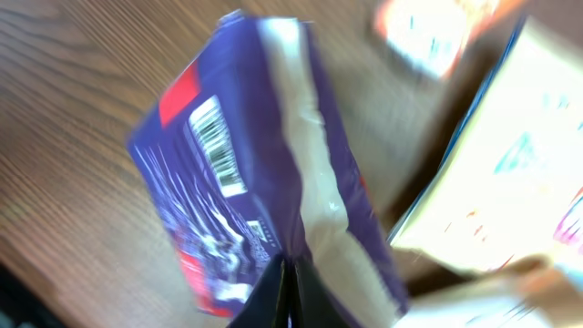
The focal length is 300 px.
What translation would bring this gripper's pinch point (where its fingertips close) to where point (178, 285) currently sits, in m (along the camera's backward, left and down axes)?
(-0.141, 0.088, 0.064)

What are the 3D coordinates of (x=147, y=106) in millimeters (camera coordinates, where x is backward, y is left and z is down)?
(-214, 103, -41)

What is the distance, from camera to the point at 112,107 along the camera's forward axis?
219mm

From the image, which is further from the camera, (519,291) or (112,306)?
(112,306)

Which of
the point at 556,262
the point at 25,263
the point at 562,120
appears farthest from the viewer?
the point at 25,263

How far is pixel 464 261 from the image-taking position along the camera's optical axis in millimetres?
185

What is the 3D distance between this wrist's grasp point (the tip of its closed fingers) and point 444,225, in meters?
0.126

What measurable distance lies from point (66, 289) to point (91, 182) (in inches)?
4.12

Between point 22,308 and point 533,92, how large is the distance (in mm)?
414

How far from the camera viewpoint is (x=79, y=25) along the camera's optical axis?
21.3 centimetres

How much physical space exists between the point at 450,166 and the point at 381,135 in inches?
1.76

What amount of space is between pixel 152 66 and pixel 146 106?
0.028 metres

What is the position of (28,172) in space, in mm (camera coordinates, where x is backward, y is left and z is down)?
(-241, 215, 8)

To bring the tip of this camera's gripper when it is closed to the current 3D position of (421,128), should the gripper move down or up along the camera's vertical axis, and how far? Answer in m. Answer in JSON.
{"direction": "up", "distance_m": 0.057}

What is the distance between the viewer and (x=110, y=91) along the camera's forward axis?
217mm

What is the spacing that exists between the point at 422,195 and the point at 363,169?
0.040 meters

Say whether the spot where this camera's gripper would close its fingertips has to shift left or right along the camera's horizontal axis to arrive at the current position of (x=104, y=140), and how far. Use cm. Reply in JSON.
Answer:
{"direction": "left", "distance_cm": 14.1}

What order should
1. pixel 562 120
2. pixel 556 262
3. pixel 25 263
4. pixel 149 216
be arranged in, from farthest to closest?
pixel 25 263, pixel 149 216, pixel 556 262, pixel 562 120

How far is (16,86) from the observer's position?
0.229 metres

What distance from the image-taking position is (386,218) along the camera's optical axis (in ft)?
0.657

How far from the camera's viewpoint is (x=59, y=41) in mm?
217

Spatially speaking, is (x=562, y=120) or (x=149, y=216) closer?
(x=562, y=120)

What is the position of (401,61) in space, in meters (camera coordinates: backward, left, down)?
(-0.182, -0.070, -0.063)

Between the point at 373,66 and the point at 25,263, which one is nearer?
the point at 373,66

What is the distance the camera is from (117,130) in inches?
8.73

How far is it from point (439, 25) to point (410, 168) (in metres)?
0.085
